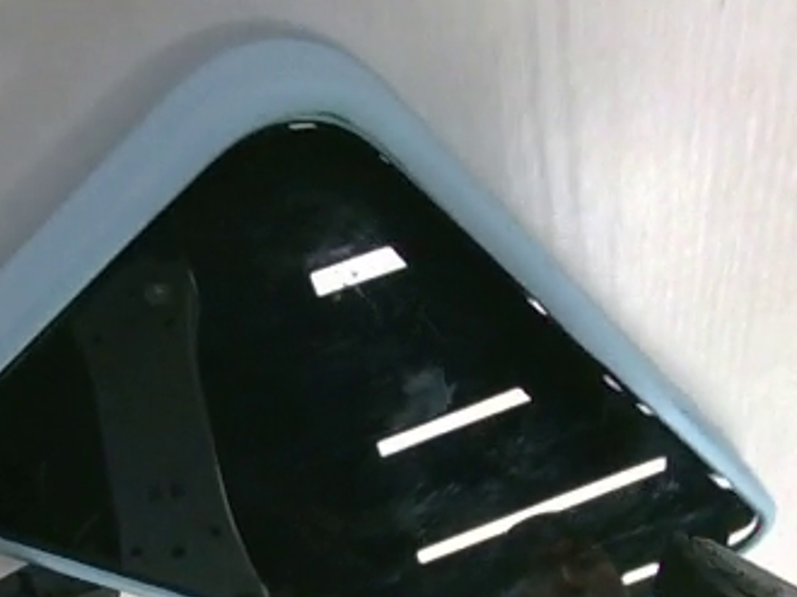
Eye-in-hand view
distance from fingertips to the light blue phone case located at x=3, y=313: 69 mm.
